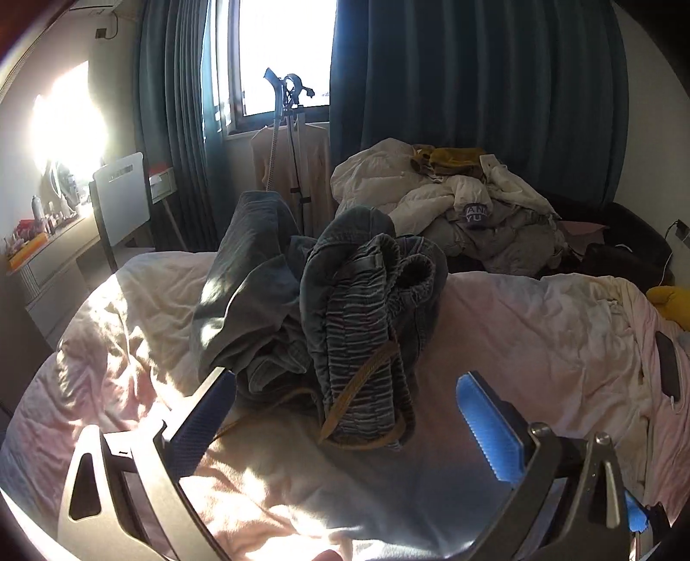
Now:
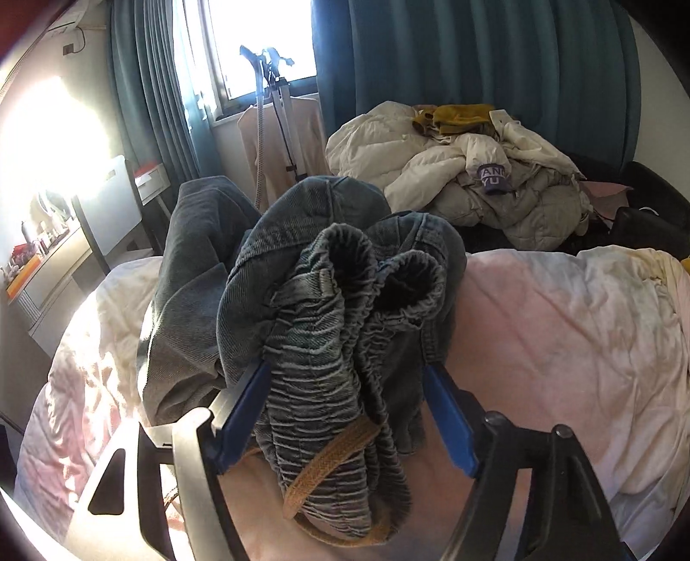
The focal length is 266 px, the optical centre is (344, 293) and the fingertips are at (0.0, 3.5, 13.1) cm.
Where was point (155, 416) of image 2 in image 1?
[210, 366]
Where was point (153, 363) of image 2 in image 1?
[231, 315]
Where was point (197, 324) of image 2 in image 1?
[275, 288]
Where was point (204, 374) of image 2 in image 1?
[271, 326]
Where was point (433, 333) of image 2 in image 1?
[423, 317]
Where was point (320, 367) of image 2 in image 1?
[371, 305]
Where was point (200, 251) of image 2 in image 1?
[270, 242]
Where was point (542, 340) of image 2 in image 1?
[503, 334]
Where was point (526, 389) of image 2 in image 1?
[491, 365]
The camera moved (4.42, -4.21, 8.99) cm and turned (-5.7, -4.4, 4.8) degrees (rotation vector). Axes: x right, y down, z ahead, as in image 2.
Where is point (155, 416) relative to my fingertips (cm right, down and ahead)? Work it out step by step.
Same point in image 1: (210, 366)
Lens distortion: too large to triangulate
Depth: about 15.8 cm
Right of the camera: about -15.4 cm
Down from the camera: about 10.0 cm
From the fingertips = (right, down, depth) - fingertips = (-15.4, 10.0, 15.8) - (0.0, 3.5, 13.1) = (-15.4, 6.5, 2.7) cm
Is that point where the fingertips would close? no
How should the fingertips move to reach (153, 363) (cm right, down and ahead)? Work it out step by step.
Same point in image 1: (231, 315)
Lens distortion: too large to triangulate
Depth: about 13.9 cm
Right of the camera: about -12.8 cm
Down from the camera: about 4.7 cm
From the fingertips = (right, down, depth) - fingertips = (-12.8, 4.7, 13.9) - (0.0, 3.5, 13.1) = (-12.8, 1.2, 0.8) cm
Is that point where the fingertips would close? no
